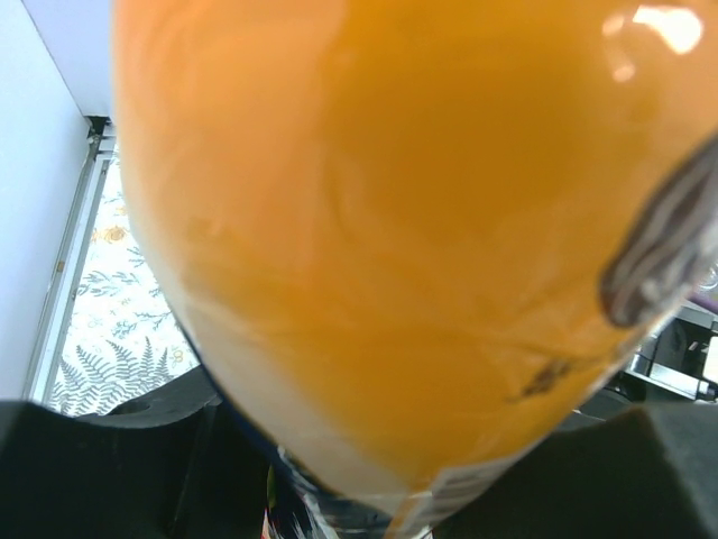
- checking depth order, the point at x=81, y=382 or the point at x=66, y=158 nearer the camera?
- The point at x=81, y=382.
- Range to the point at x=34, y=358?
- Roughly 495 mm.
- Estimate how far from the lens the point at x=113, y=186 is.
- Roughly 596 mm.
- Next, the distance between the point at x=66, y=158 and the point at x=34, y=358.
- Roughly 284 mm.
- Okay, the point at x=104, y=358 versus the point at x=48, y=228: which one's closer to the camera?
- The point at x=104, y=358.
- So how far is the point at x=81, y=382 from the point at x=48, y=228?
- Roughly 220 mm.
